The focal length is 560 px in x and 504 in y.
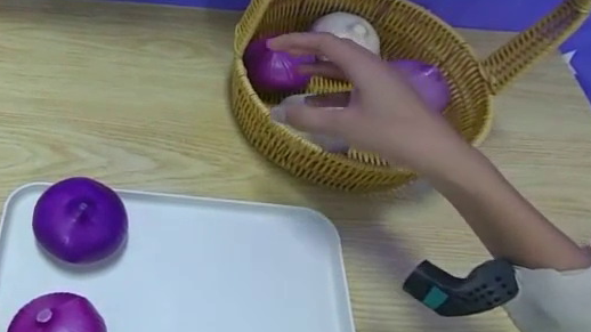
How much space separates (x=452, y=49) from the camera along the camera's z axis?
0.66 meters

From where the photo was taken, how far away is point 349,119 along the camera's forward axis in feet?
1.37

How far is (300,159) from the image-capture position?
0.54m

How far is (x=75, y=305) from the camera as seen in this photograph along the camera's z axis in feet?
1.35

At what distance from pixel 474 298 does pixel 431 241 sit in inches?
8.01

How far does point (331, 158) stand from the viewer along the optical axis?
21.03 inches

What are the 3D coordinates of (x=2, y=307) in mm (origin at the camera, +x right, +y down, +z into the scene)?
(-231, 131, 430)

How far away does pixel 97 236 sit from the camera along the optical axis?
44.6 centimetres

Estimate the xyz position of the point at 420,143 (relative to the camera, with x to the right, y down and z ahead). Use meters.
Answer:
(0.076, -0.018, 0.405)

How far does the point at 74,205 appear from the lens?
0.43 meters

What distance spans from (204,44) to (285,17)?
0.322 ft

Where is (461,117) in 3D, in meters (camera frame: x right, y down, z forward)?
(0.160, -0.058, 0.645)

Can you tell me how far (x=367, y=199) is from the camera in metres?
0.60

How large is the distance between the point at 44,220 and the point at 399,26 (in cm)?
45.9

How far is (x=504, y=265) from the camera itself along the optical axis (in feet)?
1.34
